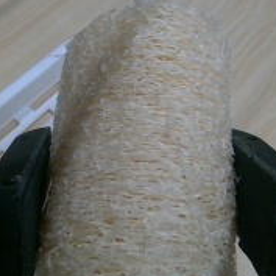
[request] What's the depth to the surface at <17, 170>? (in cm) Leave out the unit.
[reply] 7.1
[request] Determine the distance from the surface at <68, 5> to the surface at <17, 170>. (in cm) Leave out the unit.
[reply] 16.9
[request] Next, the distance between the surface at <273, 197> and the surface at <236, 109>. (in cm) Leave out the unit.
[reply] 11.8
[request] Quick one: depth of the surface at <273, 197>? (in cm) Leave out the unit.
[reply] 7.2
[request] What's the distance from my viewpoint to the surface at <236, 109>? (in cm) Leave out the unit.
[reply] 18.4
